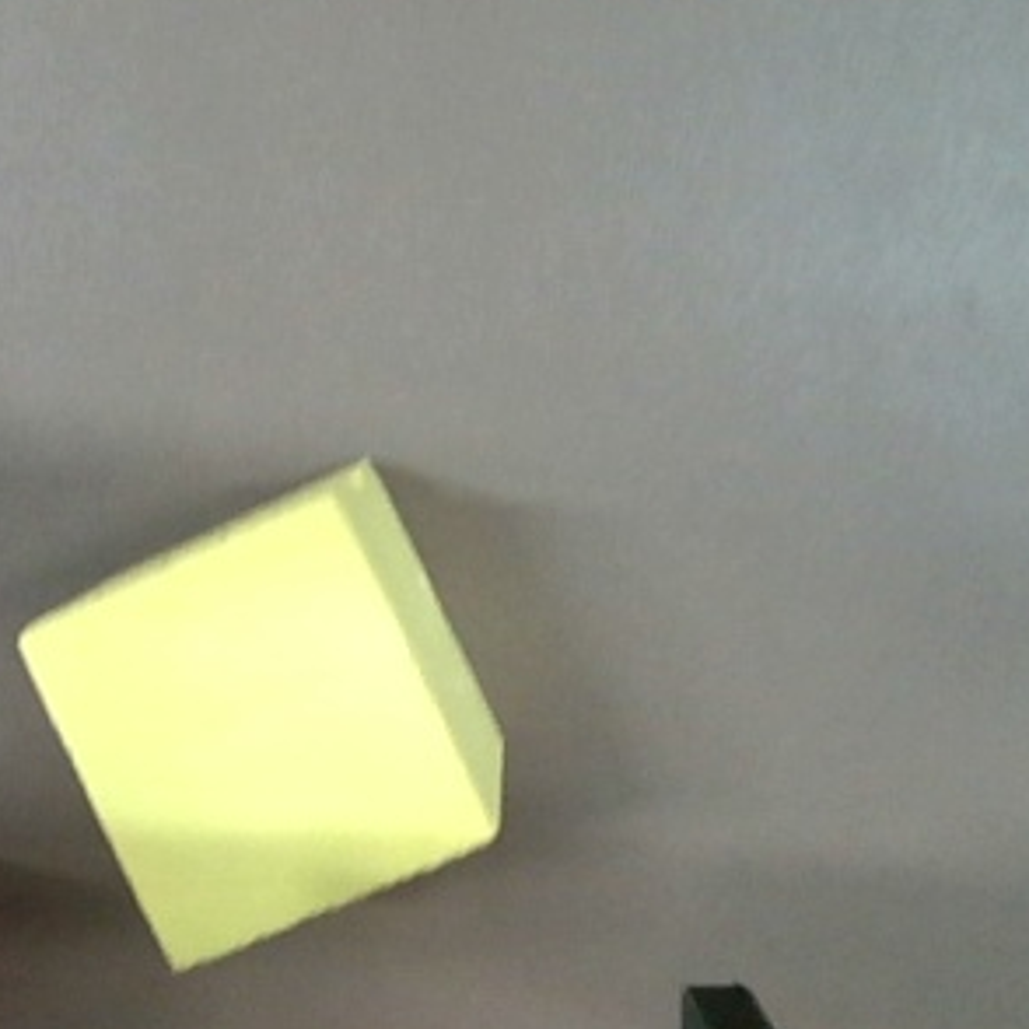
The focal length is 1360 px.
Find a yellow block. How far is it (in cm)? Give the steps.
Location: (264, 698)
Endpoints: (191, 545), (356, 896)
Size in the image = √((356 - 191)² + (896 - 545)²) = 388 px
True size ≈ 6.3 cm
Depth = focal length × true size / size in the image = 1360 × 6.3 / 388 = 22.1 cm
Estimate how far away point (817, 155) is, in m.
0.254
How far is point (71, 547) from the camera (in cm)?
28.0
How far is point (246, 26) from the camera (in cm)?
26.4
